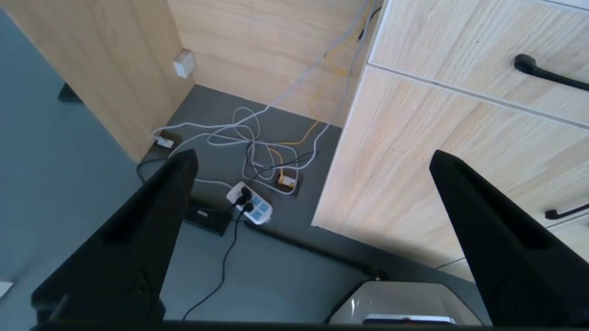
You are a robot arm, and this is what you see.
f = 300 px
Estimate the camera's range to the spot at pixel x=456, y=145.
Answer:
Around 49.4 cm.
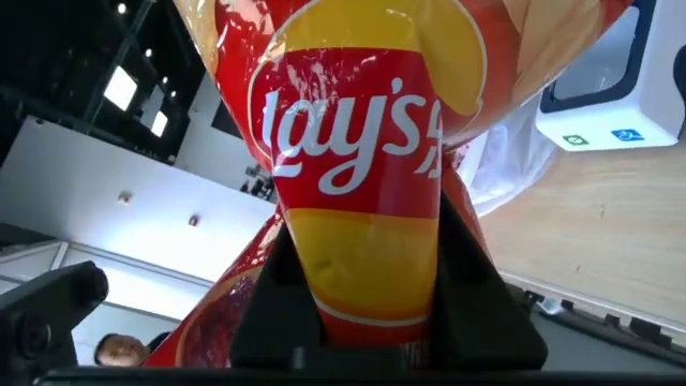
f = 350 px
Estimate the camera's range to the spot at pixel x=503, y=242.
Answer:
Around 39.3 cm.
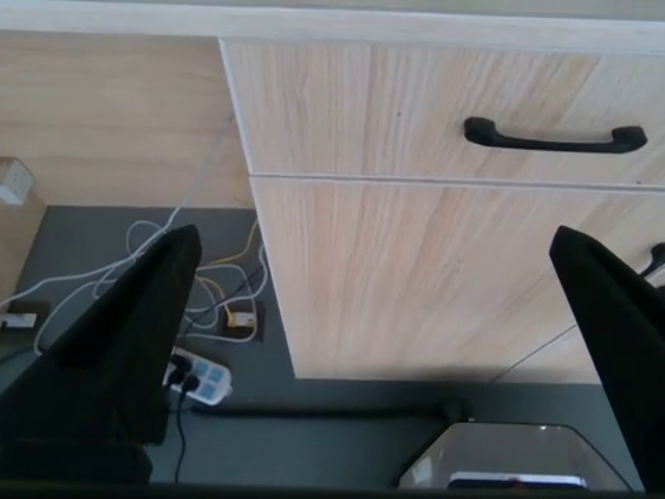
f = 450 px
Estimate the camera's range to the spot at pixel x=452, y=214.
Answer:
Around 41.5 cm.
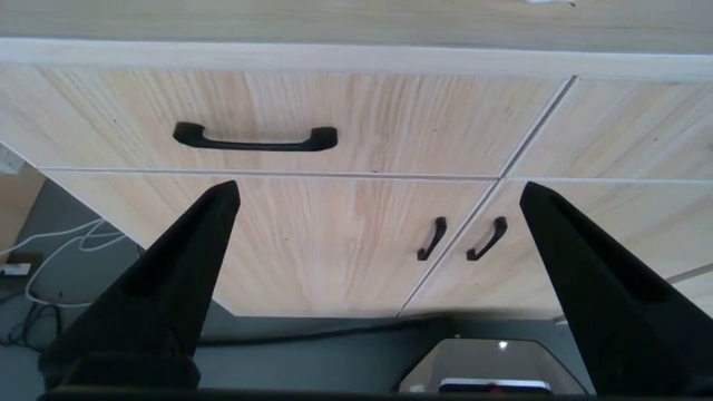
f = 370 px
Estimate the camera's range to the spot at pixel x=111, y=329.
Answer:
Around 7.2 cm.
